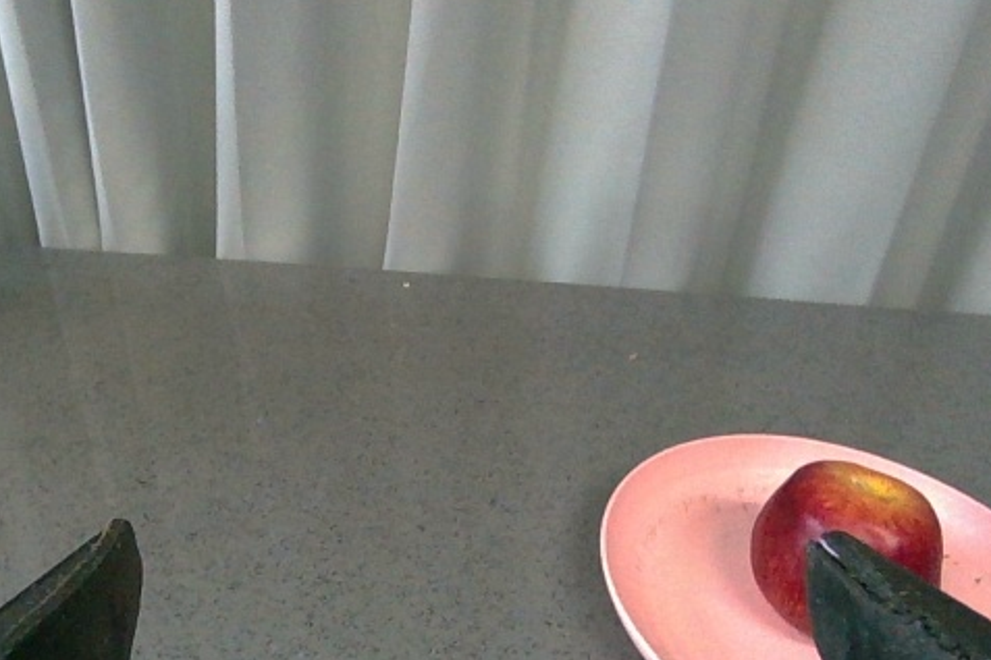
the plate at pixel <678, 515> sideways distance from gripper = Right: 5.9 inches
fingertip approach distance the plate at pixel <678, 515> = 11.0 inches
sideways move to the apple at pixel <832, 495> = Right: 7.5 inches
the apple at pixel <832, 495> forward offset from fingertips along the approach axis = 8.6 inches
